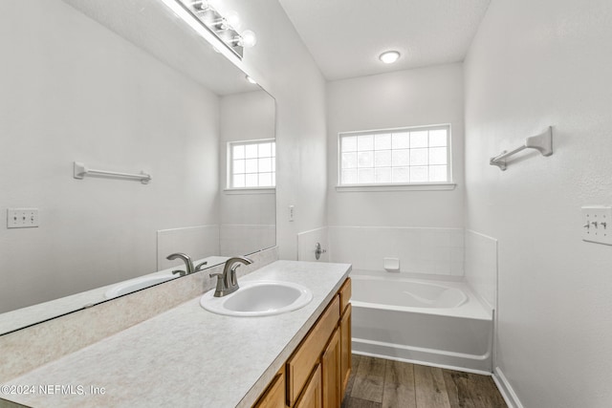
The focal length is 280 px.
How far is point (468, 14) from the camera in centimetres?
220

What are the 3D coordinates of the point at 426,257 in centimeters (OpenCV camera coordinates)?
(128, 57, 299)

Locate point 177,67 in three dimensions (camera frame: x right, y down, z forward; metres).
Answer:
(-0.53, -0.57, 1.17)

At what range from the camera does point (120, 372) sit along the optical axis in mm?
655

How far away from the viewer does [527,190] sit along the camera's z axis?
4.96 ft

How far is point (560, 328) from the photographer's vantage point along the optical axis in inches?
46.6

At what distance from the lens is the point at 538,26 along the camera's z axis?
137cm

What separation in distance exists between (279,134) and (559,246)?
1.68m

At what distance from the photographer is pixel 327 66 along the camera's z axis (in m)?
3.01

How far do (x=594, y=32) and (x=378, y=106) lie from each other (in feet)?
7.40

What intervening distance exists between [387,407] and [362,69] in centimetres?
302

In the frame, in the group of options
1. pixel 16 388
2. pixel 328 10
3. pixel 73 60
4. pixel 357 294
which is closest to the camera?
pixel 16 388

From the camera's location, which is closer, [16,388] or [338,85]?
[16,388]

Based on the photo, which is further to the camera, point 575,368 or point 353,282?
point 353,282

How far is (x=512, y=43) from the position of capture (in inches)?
66.8

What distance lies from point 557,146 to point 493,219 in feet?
3.04

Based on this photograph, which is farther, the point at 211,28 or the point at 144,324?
the point at 211,28

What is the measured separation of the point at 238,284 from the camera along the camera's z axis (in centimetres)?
137

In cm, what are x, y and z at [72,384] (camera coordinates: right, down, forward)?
(-51, 39, 61)

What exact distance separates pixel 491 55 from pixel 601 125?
1425mm

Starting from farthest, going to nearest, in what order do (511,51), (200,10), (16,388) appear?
(511,51)
(200,10)
(16,388)

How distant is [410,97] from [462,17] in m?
0.90

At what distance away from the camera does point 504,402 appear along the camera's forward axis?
5.74 feet
